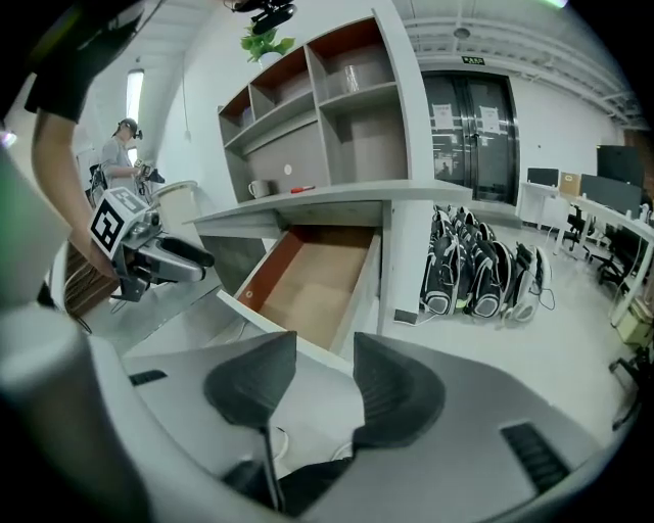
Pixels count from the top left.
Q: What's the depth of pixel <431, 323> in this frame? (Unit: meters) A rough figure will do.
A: 0.72 meters.
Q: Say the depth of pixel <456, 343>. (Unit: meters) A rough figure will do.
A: 0.59 meters.
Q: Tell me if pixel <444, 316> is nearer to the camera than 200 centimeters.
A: Yes.
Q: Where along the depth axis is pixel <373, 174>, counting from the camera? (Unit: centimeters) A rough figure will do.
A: 51 centimeters.
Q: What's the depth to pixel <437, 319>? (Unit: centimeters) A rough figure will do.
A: 72 centimeters.
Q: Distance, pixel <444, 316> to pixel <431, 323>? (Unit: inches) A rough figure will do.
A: 4 inches.
